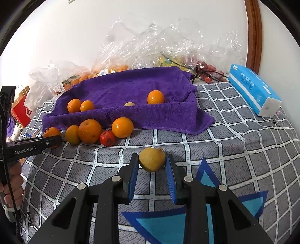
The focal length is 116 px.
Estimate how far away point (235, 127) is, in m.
0.159
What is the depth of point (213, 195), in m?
0.061
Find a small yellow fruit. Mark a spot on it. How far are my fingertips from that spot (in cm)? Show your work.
Where the fingertips would meet: pixel (152, 159), depth ~ 12.9 cm
Small yellow fruit: pixel (152, 159), depth ~ 10.6 cm
Forward = object depth - fingertip depth = 10.6 - 12.9 = -2.3 cm
Right of the fingertips ~ -0.1 cm
Down from the fingertips ~ -0.6 cm
Straight-line distance = sqrt(forward**2 + right**2 + down**2) = sqrt((-2.3)**2 + (-0.1)**2 + (-0.6)**2) = 2.4 cm
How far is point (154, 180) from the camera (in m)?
0.124
